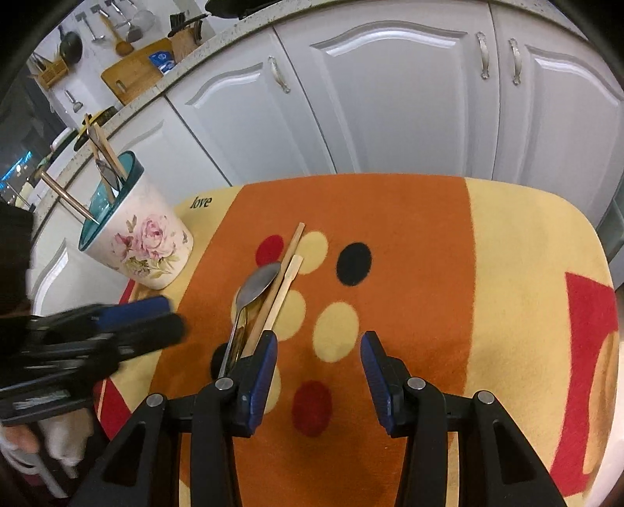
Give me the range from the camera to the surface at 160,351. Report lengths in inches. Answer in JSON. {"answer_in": 8.0}
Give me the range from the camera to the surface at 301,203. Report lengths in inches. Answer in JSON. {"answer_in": 9.1}
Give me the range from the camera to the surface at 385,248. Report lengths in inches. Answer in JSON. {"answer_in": 6.8}
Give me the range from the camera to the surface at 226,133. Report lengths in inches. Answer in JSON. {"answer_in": 24.6}
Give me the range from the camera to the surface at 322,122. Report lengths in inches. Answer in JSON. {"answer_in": 20.3}
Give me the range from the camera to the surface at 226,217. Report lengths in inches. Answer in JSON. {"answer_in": 10.7}
